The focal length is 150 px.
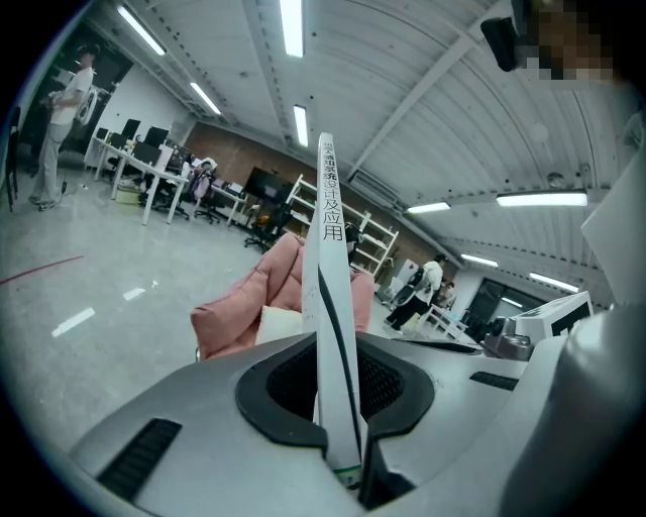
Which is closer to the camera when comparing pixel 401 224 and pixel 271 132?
pixel 271 132

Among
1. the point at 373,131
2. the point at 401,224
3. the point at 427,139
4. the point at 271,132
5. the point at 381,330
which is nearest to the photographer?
the point at 427,139

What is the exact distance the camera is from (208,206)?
2.856 metres

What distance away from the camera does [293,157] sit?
12.092 feet

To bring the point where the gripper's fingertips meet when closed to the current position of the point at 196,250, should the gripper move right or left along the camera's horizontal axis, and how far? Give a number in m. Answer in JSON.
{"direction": "left", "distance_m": 1.778}

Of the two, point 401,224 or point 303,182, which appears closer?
point 303,182

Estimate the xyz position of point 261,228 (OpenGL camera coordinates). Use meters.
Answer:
(-1.265, 0.587, -2.845)

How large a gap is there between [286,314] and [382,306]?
3.882 m

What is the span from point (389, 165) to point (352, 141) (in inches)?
34.07

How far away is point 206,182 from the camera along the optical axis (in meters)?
2.287

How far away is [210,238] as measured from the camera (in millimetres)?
2258

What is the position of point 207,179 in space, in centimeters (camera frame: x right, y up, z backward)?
(-224.7, 150.2, -227.1)

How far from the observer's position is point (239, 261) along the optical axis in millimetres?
2191

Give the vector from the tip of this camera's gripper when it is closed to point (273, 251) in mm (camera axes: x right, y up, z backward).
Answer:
(-295, 89, -687)

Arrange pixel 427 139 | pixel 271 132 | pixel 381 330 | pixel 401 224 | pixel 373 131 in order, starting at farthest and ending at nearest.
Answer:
1. pixel 401 224
2. pixel 271 132
3. pixel 381 330
4. pixel 373 131
5. pixel 427 139

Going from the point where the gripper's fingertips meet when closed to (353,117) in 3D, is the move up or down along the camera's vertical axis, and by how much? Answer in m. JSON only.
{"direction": "up", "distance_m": 2.303}

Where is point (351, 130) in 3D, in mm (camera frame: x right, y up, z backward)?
(453, 2282, -2242)

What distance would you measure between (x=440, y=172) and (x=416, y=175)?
1.747ft

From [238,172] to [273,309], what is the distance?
437.9 centimetres

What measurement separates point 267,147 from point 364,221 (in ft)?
11.080

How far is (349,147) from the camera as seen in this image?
2.787 meters

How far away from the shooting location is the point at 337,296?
9.3 cm

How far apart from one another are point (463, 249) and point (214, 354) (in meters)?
6.106

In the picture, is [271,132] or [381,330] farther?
[271,132]

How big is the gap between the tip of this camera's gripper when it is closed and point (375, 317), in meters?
3.401

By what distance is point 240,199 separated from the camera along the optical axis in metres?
3.374

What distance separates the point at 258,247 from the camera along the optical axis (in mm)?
3129
